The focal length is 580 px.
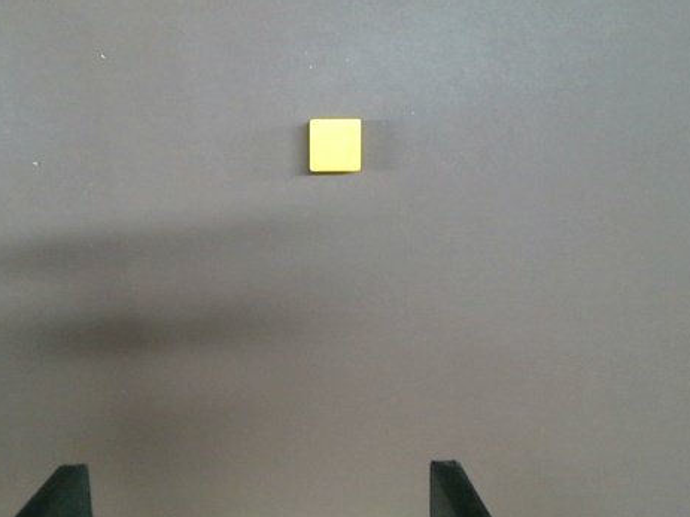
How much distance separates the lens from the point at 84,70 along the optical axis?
1.879 ft

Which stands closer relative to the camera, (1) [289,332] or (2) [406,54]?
(2) [406,54]

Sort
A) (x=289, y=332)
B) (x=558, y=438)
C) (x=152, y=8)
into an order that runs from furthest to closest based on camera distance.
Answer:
(x=558, y=438), (x=289, y=332), (x=152, y=8)

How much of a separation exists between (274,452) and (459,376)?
0.771 feet

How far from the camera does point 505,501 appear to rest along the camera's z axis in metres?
0.71

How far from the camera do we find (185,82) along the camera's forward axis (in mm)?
582

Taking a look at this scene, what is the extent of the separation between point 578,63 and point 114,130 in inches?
18.94

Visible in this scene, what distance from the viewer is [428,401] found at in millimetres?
675

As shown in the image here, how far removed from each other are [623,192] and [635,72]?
0.12 m

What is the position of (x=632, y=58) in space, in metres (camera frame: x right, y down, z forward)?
(0.288, -0.201, 0.601)

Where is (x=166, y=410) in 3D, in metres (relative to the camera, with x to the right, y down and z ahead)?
(-0.211, 0.179, 0.662)

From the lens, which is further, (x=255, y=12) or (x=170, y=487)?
(x=170, y=487)

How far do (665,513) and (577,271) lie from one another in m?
0.33

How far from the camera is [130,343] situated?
0.64m

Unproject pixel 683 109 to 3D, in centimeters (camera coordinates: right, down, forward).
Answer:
(34.5, -15.2, 61.5)

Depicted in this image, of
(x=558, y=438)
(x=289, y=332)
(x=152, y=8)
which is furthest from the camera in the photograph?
(x=558, y=438)

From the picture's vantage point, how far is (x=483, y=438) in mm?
689

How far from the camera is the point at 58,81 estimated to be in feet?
1.88

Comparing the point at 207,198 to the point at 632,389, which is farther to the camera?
the point at 632,389

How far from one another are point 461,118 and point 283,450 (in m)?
0.43

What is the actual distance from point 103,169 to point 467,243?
398 millimetres

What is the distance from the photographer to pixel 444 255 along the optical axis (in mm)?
637

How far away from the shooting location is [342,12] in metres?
0.57
